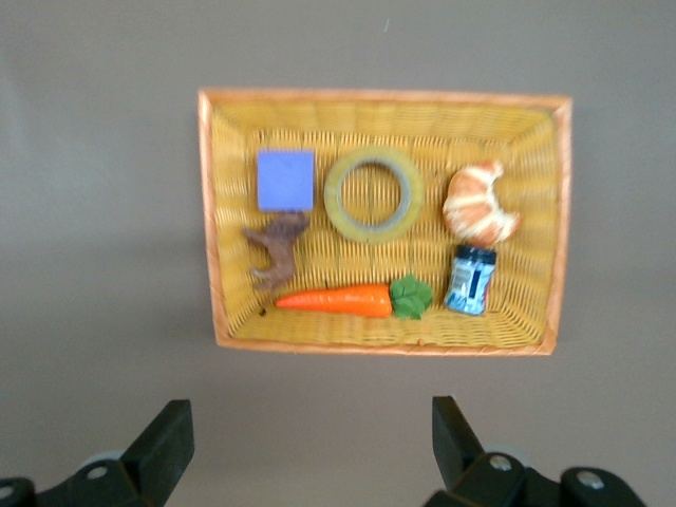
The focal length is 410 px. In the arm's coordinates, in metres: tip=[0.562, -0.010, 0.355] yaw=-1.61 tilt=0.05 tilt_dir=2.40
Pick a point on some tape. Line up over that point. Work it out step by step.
Tape: pixel (409, 179)
Going straight down, the gripper lands at: (338, 258)
Error right in the image ≈ 0.082 m
Error up in the image ≈ 0.096 m
Image right, in the arm's axes = (cos(yaw), sin(yaw)) = (cos(-1.61), sin(-1.61)) = (-0.039, -0.999)
Image up, in the arm's axes = (-sin(yaw), cos(yaw)) = (0.999, -0.039)
Move = error right * image right + error up * image up = 0.082 * (-0.039, -0.999) + 0.096 * (0.999, -0.039) = (0.093, -0.086) m
Target = tip + move = (0.562, -0.010) + (0.093, -0.086) = (0.655, -0.096) m
Distance to move = sqrt(0.093^2 + (-0.086)^2) = 0.127 m
Lined up before the move (within 0.02 m)? 0.127 >= 0.02, so no
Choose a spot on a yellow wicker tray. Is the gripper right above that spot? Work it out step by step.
Yellow wicker tray: pixel (447, 131)
Going straight down, the gripper lands at: (338, 258)
Error right in the image ≈ 0.128 m
Error up in the image ≈ 0.151 m
Image right, in the arm's axes = (cos(yaw), sin(yaw)) = (cos(-1.61), sin(-1.61)) = (-0.039, -0.999)
Image up, in the arm's axes = (-sin(yaw), cos(yaw)) = (0.999, -0.039)
Move = error right * image right + error up * image up = 0.128 * (-0.039, -0.999) + 0.151 * (0.999, -0.039) = (0.146, -0.134) m
Target = tip + move = (0.562, -0.010) + (0.146, -0.134) = (0.708, -0.144) m
Distance to move = sqrt(0.146^2 + (-0.134)^2) = 0.198 m
Lined up (within 0.02 m)? 0.198 >= 0.02, so no
